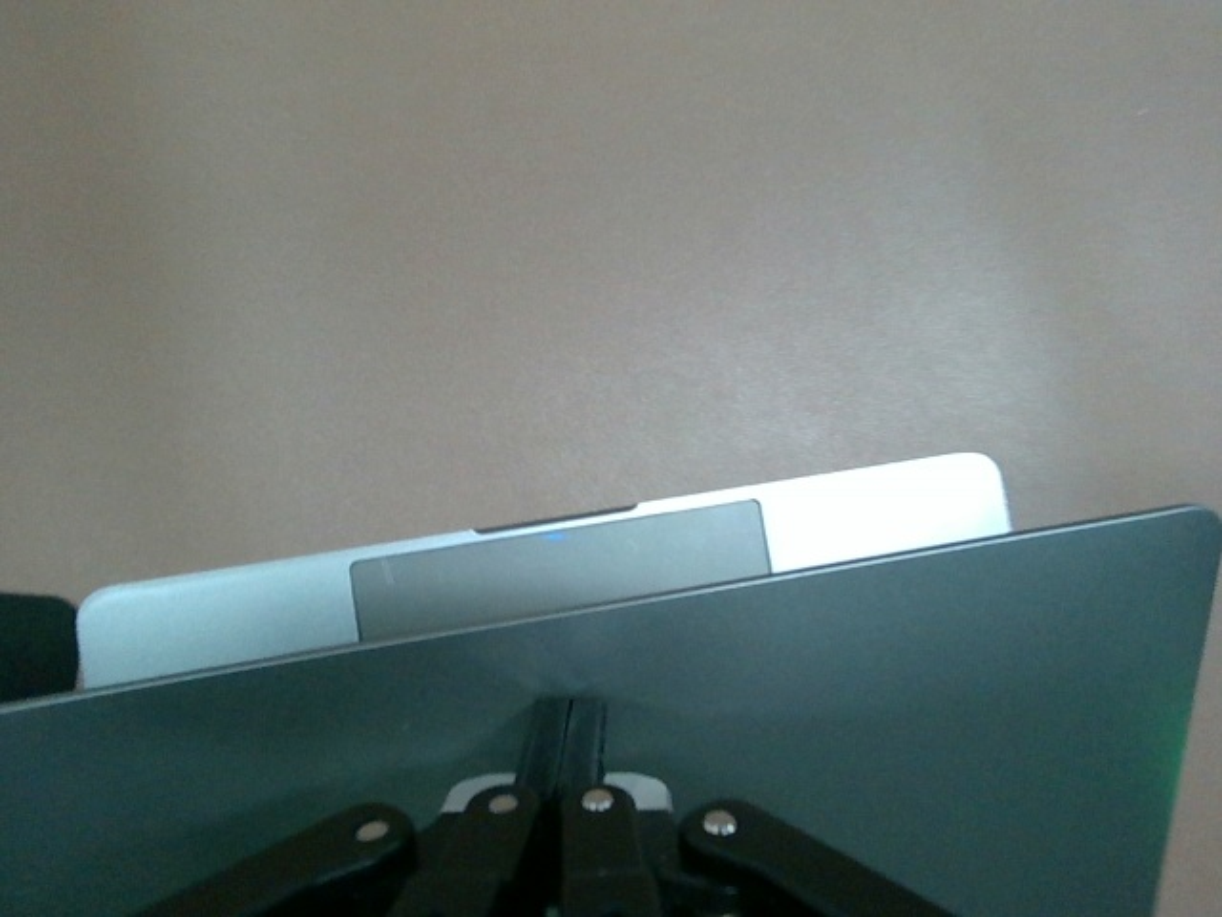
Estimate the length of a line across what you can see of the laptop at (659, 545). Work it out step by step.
Real size ≈ 30.8 cm
Opposite edges: (80, 640), (1003, 490)
Size in the image = √((1003 − 80)² + (640 − 490)²) = 935 px
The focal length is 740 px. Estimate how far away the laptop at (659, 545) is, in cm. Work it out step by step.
Distance from the camera = focal length × real size ÷ size in the image = 740 × 30.8 ÷ 935 = 24.4 cm
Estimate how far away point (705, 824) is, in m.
0.109
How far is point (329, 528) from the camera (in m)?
0.244
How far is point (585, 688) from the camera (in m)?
0.160
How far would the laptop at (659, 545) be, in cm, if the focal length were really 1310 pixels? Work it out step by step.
Distance from the camera = focal length × real size ÷ size in the image = 1310 × 30.8 ÷ 935 = 43.2 cm
